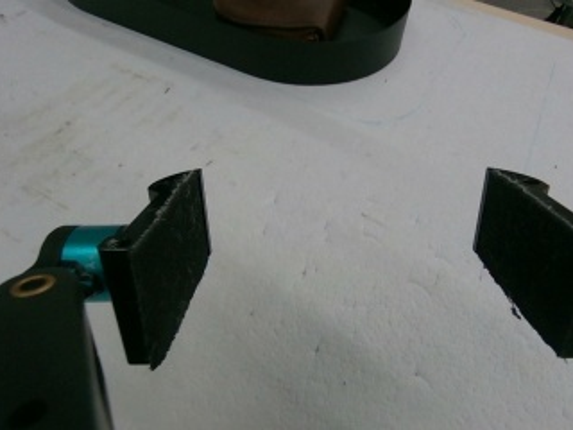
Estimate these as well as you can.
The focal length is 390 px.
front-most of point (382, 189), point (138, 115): point (382, 189)
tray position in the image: (308, 61)
